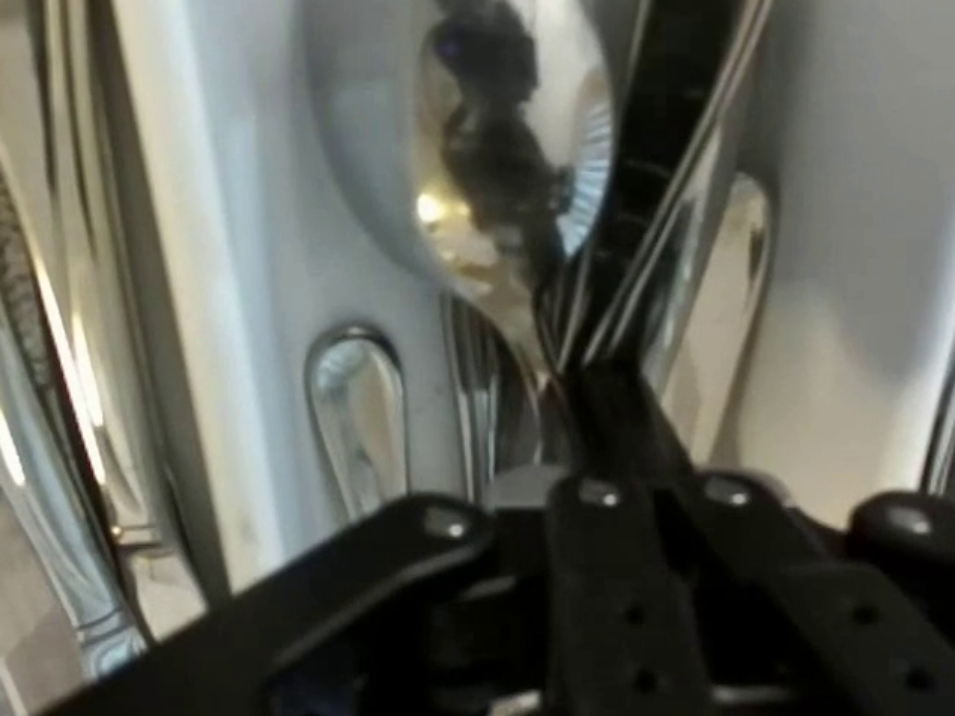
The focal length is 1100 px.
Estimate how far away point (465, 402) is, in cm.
17.6
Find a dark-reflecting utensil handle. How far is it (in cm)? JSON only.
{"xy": [700, 0], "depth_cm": 14.2}
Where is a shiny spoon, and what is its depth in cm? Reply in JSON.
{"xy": [475, 62], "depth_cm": 14.0}
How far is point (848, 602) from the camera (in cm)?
10.0
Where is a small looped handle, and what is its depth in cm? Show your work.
Pixel: (360, 414)
Endpoints: (315, 425), (405, 416)
Size in pixels = √((405 − 315)² + (425 − 416)²) = 90 px
Physical size ≈ 1.5 cm
Depth = focal length × physical size ÷ size in pixels = 1100 × 1.5 ÷ 90 = 18.3 cm
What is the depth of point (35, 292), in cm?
14.9
